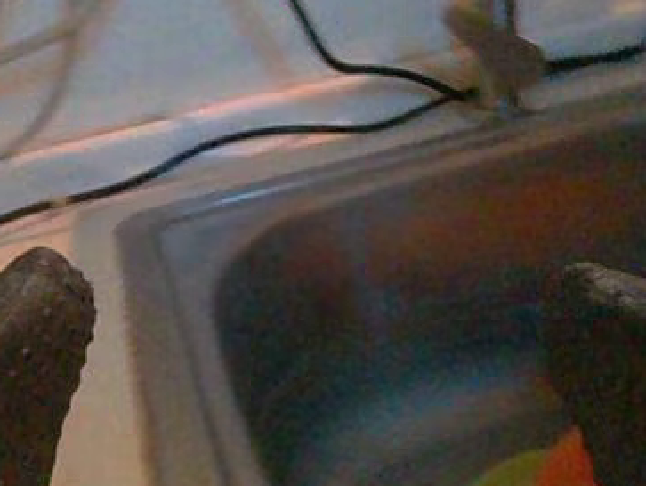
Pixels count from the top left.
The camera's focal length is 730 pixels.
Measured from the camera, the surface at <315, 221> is 41.1 cm away.
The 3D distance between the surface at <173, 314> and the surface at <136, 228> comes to 9.9 cm.
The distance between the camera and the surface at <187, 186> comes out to 44.9 cm.
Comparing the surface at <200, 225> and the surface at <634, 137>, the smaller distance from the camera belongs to the surface at <200, 225>.
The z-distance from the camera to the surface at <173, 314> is 32.2 cm.
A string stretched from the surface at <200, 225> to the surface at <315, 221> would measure 6.6 cm.
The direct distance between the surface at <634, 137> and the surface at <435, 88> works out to 12.8 cm.
